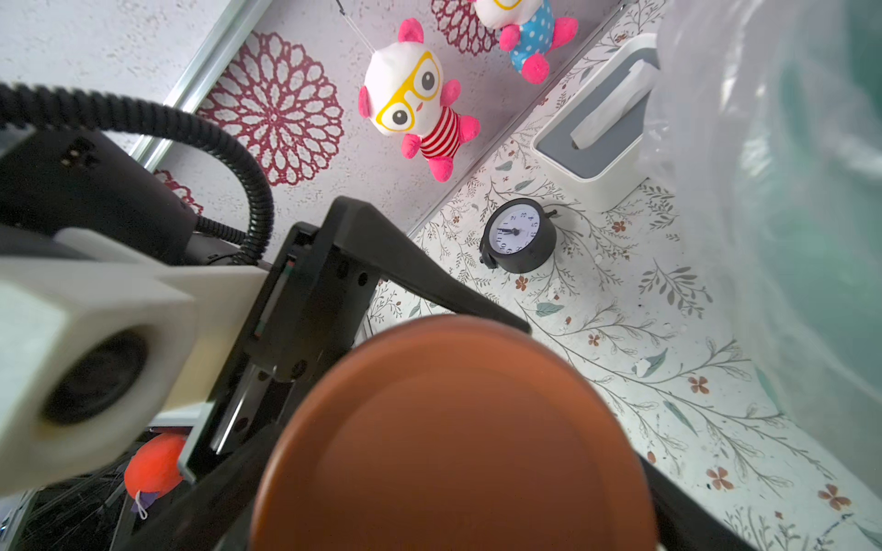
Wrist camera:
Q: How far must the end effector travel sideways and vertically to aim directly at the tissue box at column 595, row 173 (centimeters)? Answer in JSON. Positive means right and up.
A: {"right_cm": 17.2, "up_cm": 2.5}
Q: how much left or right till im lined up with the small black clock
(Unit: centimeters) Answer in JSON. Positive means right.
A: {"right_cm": 9.9}
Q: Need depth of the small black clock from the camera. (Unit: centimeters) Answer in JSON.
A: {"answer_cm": 38.5}
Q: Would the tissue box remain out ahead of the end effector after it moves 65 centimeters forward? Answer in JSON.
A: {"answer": false}
